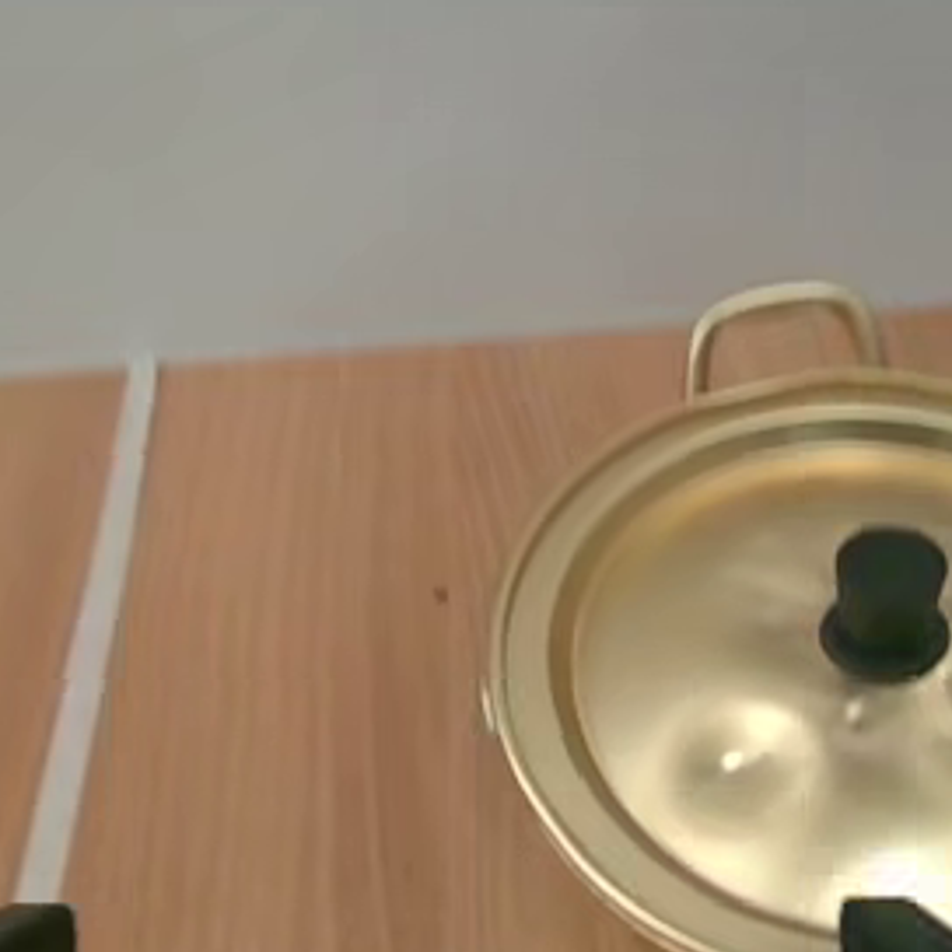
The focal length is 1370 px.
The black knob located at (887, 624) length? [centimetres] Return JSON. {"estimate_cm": 3.2}
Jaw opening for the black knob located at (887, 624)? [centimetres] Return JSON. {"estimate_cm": 2.0}
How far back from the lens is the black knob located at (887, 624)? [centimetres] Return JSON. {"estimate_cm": 28.1}
